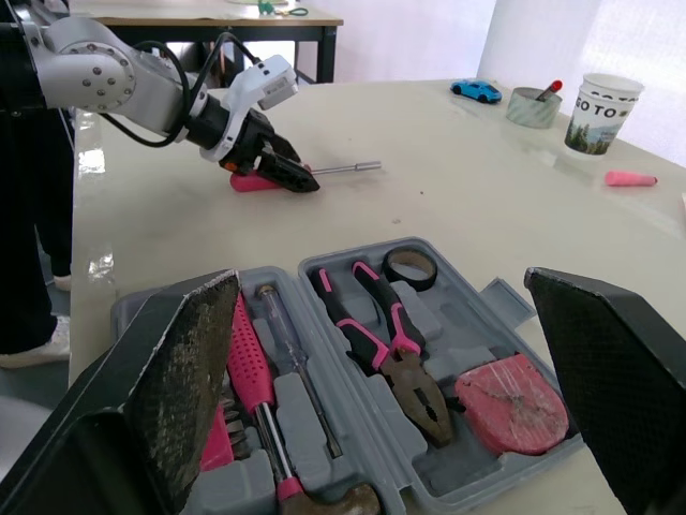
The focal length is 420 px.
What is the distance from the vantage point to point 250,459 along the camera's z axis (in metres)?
0.204

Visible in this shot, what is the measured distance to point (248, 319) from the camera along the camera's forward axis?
0.921ft

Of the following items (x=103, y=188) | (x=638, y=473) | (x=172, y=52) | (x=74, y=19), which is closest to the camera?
(x=638, y=473)

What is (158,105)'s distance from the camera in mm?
347

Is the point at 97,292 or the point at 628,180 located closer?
the point at 97,292

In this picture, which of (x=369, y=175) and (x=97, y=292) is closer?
(x=97, y=292)

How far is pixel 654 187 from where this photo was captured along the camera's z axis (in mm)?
552

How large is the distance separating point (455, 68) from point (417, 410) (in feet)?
2.885

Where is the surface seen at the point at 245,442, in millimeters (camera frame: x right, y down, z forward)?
(-51, 95, 213)

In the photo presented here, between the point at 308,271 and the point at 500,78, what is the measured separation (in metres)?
0.709

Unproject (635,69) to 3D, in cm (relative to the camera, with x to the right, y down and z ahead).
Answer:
(43.8, -28.5, 62.3)

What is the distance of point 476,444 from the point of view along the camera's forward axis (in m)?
0.226

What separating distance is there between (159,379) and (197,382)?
0.014 metres

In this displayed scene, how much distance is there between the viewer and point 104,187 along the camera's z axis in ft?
1.382

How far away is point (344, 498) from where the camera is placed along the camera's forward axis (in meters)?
0.195

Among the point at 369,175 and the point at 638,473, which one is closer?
the point at 638,473

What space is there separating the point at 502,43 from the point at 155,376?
0.930m

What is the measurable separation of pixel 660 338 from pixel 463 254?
0.317 metres

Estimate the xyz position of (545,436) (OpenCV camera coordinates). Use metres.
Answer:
(0.108, 0.097, 0.224)

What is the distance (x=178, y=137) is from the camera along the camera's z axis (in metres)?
0.371

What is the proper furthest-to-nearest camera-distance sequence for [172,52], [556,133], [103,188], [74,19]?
[556,133] > [103,188] > [172,52] > [74,19]

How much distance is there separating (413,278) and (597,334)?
0.252 m

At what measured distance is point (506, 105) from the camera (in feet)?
2.424
